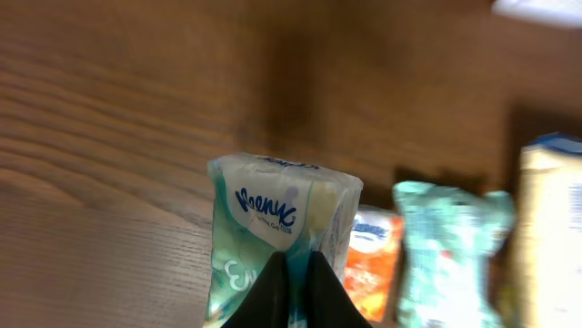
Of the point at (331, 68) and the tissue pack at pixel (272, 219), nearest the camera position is the tissue pack at pixel (272, 219).
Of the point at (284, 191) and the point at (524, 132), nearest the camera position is the point at (284, 191).
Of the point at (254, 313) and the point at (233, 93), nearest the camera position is the point at (254, 313).
